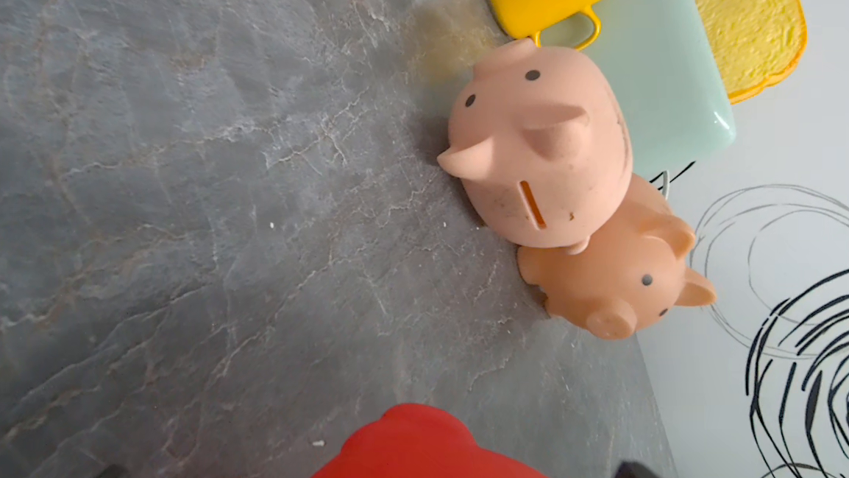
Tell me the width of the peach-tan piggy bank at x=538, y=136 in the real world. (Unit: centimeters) approximately 10.3 cm
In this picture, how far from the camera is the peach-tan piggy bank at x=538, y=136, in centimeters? approximately 25.3 cm
